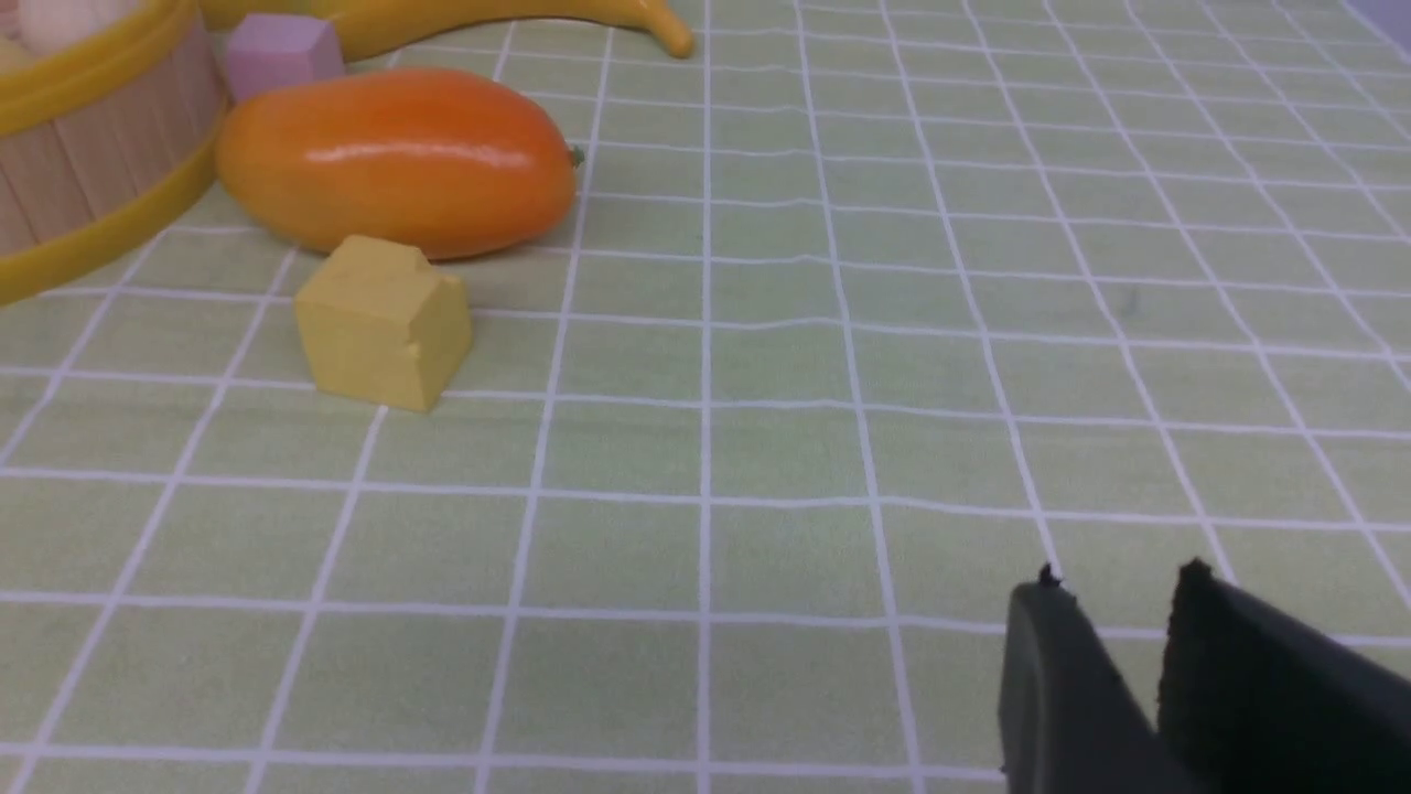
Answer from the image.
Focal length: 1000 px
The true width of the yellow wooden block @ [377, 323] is 5.2 centimeters.
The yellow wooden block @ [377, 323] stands 3.4 centimeters high.
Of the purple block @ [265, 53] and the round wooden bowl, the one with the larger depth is the purple block.
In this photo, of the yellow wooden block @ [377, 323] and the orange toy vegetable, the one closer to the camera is the yellow wooden block.
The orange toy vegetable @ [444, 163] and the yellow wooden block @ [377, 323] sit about 7.0 centimeters from each other.
